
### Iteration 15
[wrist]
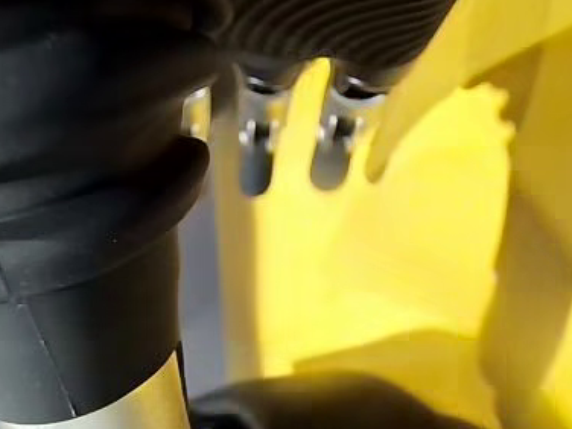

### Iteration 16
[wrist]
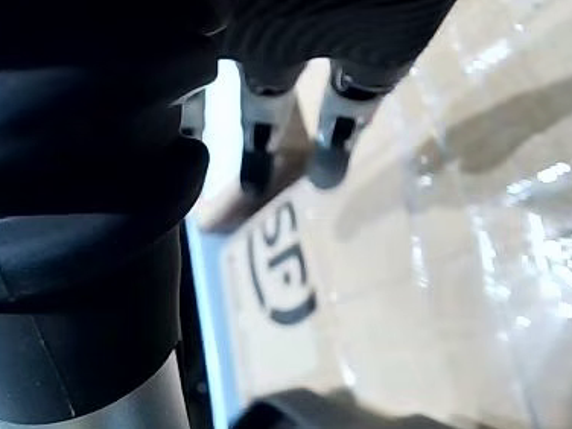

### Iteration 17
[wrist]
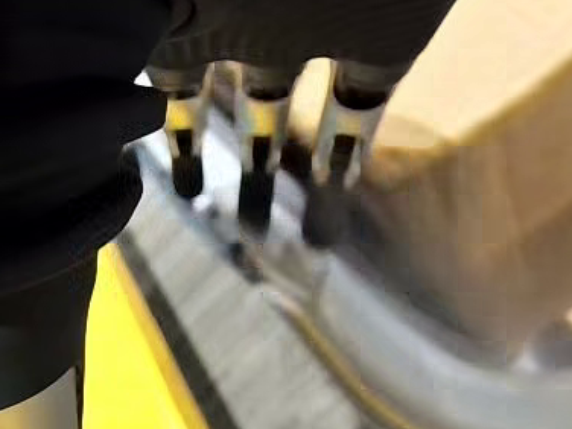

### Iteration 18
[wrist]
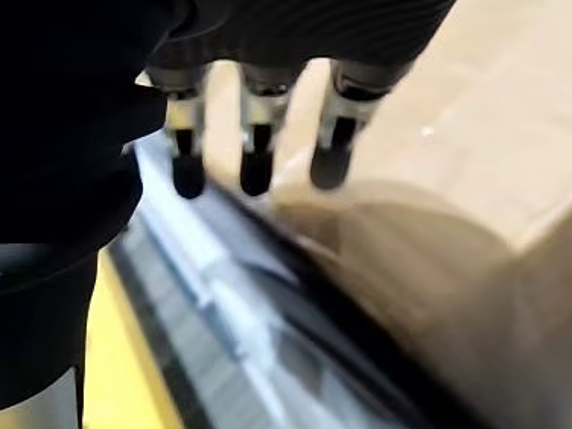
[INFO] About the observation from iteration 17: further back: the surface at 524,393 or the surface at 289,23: The surface at 524,393
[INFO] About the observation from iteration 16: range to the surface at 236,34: 8.9 cm
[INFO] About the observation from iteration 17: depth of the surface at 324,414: 58.9 cm
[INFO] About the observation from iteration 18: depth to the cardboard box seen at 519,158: 13.2 cm
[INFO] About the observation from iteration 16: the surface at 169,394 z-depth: 7.1 cm
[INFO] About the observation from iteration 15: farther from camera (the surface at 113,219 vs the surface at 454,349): The surface at 454,349
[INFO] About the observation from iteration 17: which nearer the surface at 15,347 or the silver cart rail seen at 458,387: The surface at 15,347
